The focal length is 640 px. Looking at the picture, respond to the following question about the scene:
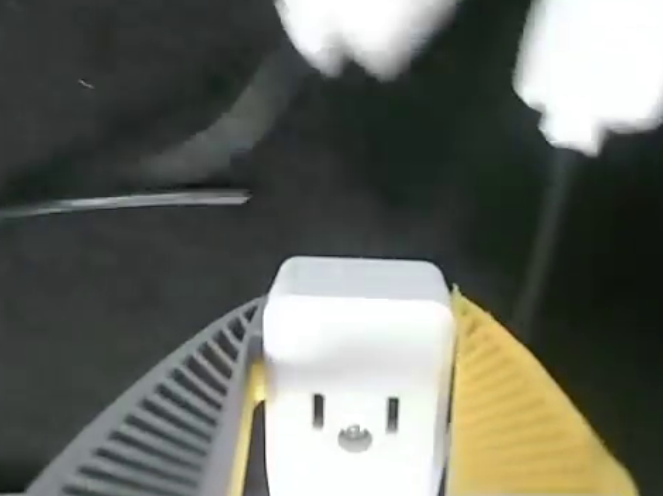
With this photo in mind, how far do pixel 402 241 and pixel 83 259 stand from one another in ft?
0.321

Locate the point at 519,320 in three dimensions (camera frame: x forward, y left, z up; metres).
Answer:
(0.192, -0.057, -0.022)

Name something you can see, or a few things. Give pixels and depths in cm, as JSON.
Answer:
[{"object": "white outlet socket", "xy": [356, 414], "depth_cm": 12.2}]

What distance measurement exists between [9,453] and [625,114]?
227 millimetres

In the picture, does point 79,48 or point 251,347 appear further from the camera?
point 79,48

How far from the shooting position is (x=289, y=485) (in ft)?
0.422

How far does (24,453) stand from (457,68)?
0.635ft

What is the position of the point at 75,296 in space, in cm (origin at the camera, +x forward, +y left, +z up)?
(20.3, 8.0, -1.5)

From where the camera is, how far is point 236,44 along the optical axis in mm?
170

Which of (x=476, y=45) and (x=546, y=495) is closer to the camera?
(x=546, y=495)

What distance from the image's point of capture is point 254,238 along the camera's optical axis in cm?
19.1

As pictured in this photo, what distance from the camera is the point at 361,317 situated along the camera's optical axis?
115mm

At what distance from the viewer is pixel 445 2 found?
16.2 centimetres

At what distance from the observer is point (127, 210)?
0.627ft

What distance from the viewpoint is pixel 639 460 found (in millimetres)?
205

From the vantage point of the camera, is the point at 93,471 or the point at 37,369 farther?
the point at 37,369

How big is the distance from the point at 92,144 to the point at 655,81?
0.155 meters

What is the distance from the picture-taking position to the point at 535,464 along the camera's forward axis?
0.089 metres
